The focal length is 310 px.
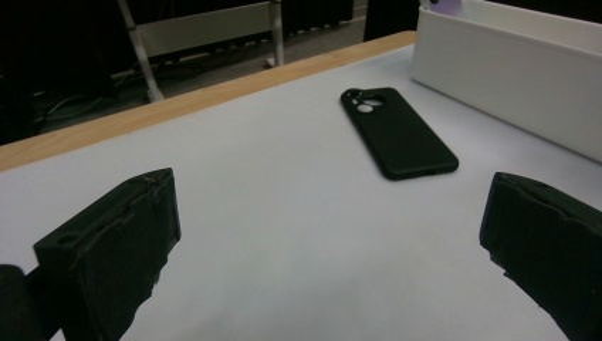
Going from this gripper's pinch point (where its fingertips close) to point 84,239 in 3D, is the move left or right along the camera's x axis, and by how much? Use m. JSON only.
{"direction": "left", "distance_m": 0.050}

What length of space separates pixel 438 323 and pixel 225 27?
1.780m

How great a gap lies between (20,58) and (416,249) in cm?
203.2

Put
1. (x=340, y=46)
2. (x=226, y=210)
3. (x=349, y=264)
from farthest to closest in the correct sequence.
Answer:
(x=340, y=46) → (x=226, y=210) → (x=349, y=264)

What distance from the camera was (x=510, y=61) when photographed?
0.324 meters

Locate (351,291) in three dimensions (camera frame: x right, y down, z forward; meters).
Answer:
(0.034, 0.082, 0.210)

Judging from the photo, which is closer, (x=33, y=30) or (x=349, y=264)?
(x=349, y=264)

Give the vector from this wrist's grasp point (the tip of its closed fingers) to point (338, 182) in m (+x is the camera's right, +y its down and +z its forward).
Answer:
(0.026, 0.003, 0.177)

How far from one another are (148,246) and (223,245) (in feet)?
0.567

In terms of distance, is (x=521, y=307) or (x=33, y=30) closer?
(x=521, y=307)

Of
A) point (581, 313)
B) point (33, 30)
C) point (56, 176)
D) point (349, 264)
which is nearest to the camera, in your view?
point (581, 313)

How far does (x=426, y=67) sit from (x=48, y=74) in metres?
1.844

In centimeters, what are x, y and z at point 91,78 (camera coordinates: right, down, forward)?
(-100.6, -44.3, 146.8)

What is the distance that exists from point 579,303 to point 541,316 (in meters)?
0.176

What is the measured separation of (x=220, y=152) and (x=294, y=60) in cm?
190.3

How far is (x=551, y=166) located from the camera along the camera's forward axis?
30.1 centimetres

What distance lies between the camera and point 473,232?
0.246 metres

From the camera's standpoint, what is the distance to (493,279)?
21.6cm

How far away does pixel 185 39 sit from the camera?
1.586m

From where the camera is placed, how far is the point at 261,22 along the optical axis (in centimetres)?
176.3

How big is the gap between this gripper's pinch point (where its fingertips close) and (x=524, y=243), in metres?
0.060

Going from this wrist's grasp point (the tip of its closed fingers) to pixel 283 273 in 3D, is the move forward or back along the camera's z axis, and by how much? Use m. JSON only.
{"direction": "forward", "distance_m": 0.108}

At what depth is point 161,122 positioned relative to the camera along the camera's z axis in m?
0.369

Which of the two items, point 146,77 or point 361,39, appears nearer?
point 146,77

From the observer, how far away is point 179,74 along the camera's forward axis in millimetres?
1941

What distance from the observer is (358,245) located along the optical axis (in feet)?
0.782

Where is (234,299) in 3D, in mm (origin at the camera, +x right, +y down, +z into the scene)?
(-45, 86, 208)
